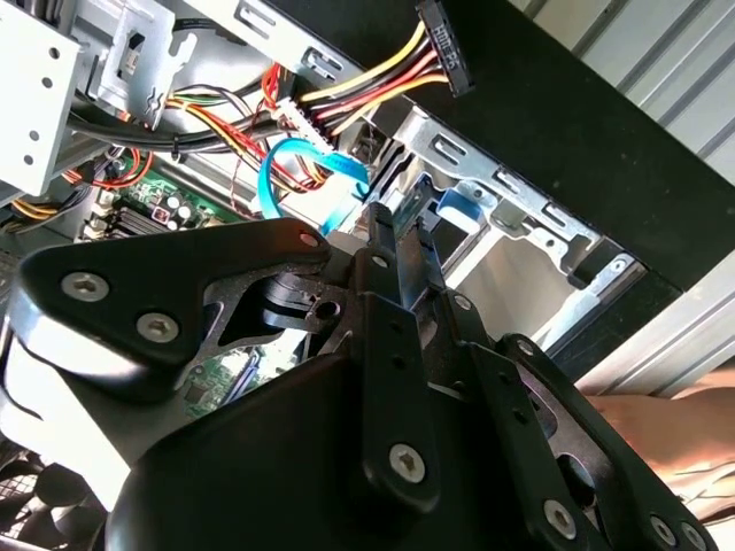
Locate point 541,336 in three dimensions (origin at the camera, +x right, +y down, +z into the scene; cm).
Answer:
(7.1, 2.6, 18.4)

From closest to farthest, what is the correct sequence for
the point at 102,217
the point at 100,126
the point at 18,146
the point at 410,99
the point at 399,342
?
the point at 399,342 → the point at 410,99 → the point at 18,146 → the point at 100,126 → the point at 102,217

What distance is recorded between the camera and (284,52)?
0.13 meters

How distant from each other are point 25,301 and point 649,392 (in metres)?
0.48

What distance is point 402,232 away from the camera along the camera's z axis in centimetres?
17.8

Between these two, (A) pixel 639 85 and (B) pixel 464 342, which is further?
(A) pixel 639 85

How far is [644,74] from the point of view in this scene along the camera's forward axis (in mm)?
286

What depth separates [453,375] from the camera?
103 millimetres

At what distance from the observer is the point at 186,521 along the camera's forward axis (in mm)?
53

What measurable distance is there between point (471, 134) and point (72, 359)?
11.7cm

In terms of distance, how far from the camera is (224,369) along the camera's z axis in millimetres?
401

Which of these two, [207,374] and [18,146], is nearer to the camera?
[18,146]

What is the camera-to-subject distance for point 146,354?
0.219 feet

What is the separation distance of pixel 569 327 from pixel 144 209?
0.937 ft

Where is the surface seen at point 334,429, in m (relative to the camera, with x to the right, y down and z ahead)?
(-0.005, 0.025, 0.073)

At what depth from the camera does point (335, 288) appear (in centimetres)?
11.2

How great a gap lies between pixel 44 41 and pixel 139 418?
132mm

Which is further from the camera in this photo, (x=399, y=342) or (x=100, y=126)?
(x=100, y=126)

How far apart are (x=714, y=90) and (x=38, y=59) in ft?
1.19

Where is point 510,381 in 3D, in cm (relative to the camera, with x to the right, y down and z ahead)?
(3.0, 2.3, 9.6)

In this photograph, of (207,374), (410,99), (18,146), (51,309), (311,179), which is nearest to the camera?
(51,309)

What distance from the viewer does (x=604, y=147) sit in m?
0.14

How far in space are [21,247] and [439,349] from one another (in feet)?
1.09
